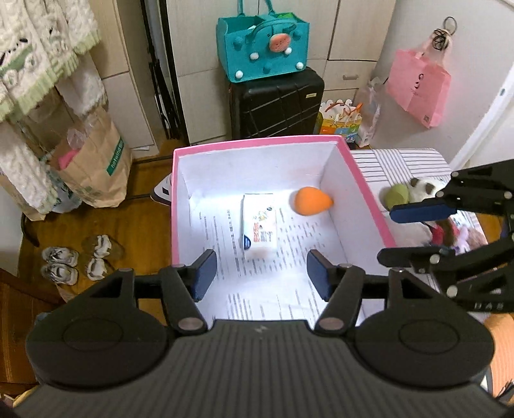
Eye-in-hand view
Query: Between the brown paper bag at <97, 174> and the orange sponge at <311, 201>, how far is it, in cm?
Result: 78.2 centimeters
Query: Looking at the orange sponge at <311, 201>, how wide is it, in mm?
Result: 36 millimeters
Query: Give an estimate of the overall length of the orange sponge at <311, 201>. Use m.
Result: 0.052 meters
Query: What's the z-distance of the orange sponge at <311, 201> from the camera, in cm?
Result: 30.7 centimeters
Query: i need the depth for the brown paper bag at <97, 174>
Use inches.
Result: 28.5 inches
